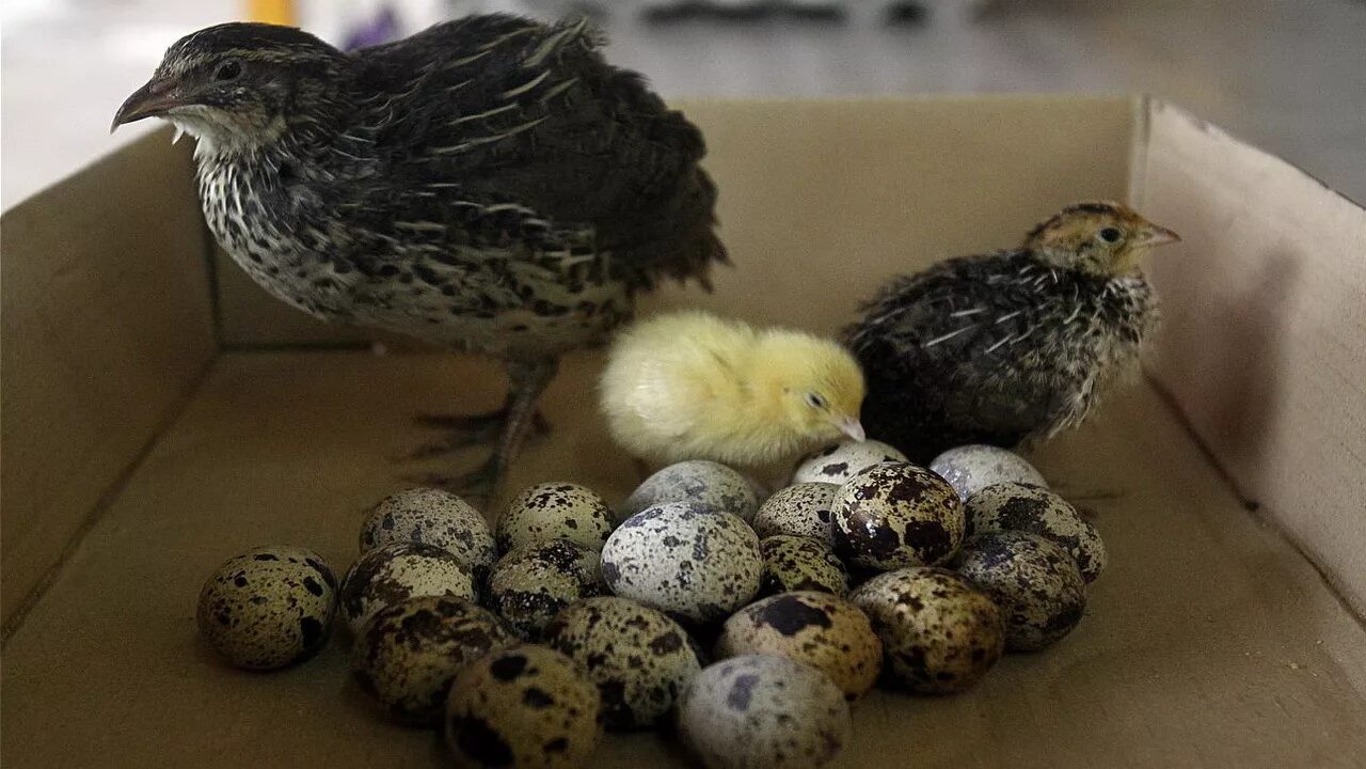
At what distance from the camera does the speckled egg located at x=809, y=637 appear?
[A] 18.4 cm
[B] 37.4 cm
B
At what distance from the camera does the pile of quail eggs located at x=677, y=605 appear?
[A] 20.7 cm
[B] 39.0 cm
B
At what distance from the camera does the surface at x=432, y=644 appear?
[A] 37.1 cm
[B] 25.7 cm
A
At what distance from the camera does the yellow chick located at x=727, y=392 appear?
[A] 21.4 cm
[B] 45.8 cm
B
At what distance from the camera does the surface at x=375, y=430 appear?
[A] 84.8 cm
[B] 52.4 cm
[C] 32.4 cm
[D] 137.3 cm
B
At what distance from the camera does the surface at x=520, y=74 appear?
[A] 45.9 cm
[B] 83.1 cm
A
